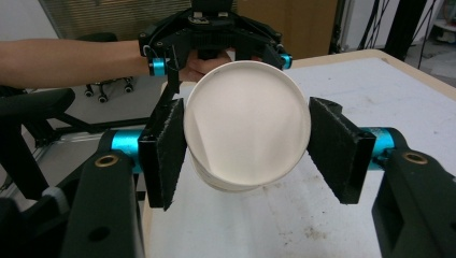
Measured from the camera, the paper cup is ten centimetres away.
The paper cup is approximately five centimetres in width.
